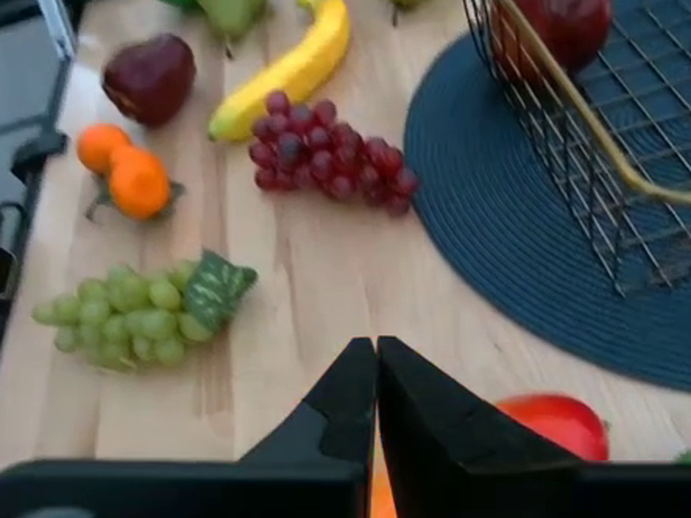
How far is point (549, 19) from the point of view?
32.6 cm

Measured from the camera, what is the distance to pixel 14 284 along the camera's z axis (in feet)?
1.278

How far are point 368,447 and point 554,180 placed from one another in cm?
32.2

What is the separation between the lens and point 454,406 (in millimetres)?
72

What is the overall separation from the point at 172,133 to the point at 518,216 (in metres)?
0.311

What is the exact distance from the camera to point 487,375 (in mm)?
287

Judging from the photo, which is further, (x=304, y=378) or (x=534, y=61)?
(x=304, y=378)

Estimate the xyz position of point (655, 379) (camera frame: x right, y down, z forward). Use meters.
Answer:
(0.161, 0.063, 0.267)

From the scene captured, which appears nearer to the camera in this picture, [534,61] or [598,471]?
[598,471]

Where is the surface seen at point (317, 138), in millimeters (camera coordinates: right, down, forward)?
(-20, -82, 346)

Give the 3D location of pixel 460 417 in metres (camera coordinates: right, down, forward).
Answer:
(0.016, 0.021, 0.068)

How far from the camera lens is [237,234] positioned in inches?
14.87

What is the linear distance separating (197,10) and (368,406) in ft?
1.963

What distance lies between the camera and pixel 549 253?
1.042ft

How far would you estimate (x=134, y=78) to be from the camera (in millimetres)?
425

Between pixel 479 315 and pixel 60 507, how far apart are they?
0.291 meters

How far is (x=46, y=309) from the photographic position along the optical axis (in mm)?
324

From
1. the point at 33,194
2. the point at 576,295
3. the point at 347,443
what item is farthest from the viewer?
the point at 33,194

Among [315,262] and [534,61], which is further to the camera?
[315,262]

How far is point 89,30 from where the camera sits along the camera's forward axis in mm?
593

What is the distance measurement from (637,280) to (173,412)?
29.0 centimetres

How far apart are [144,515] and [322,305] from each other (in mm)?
298

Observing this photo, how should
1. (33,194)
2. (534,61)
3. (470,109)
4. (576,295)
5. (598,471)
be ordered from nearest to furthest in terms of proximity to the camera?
(598,471) < (534,61) < (576,295) < (470,109) < (33,194)
